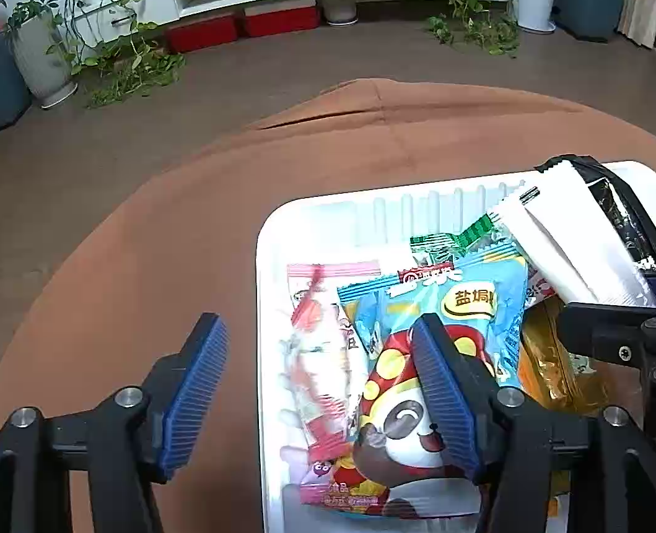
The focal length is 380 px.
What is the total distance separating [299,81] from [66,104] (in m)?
1.277

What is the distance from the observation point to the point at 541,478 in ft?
0.177

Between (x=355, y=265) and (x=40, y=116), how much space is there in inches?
84.35

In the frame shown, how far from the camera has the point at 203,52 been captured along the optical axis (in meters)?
1.563

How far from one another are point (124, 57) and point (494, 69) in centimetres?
167.2

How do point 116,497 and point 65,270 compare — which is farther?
point 65,270

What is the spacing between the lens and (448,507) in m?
0.098

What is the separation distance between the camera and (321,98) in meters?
0.308

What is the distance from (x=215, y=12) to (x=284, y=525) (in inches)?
75.87

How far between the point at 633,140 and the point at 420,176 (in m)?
0.248

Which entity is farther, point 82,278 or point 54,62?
point 54,62

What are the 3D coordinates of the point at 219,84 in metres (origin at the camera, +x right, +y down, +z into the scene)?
(-0.437, -0.723, 1.352)

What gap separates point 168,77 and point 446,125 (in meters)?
1.562

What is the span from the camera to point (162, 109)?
4.256 ft

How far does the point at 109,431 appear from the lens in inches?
2.51

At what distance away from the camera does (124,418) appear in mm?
68

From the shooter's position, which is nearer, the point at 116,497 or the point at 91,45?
the point at 116,497

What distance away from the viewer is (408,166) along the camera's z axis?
26.3cm

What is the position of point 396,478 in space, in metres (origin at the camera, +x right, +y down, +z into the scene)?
(0.021, 0.066, 0.102)

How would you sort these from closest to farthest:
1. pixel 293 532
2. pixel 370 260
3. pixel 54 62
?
pixel 293 532
pixel 370 260
pixel 54 62

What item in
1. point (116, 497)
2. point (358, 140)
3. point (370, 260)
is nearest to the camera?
point (116, 497)

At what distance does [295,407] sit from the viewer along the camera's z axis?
0.140 m

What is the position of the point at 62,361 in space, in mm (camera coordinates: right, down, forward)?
(-168, 66, 194)
